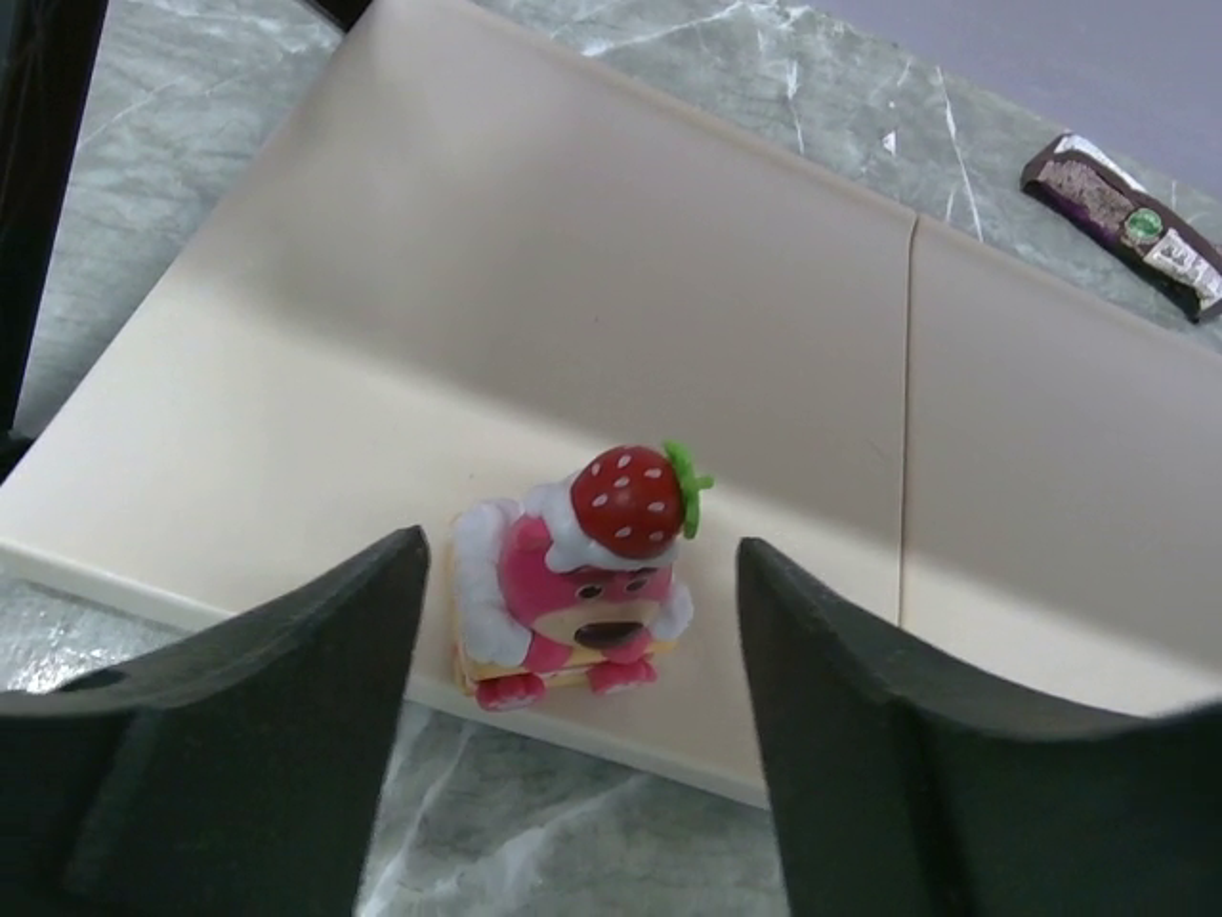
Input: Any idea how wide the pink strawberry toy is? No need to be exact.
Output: 5 cm
